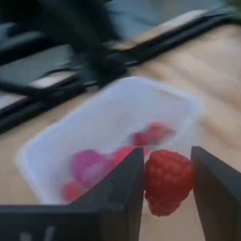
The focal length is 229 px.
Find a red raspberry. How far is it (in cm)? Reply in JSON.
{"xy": [168, 182], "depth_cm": 9.2}
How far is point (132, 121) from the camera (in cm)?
38.6
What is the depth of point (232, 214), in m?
0.063
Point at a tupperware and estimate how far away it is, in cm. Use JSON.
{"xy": [113, 139], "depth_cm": 36.9}
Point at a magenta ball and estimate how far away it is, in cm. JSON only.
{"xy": [90, 163], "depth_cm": 29.1}
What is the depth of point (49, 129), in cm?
29.8
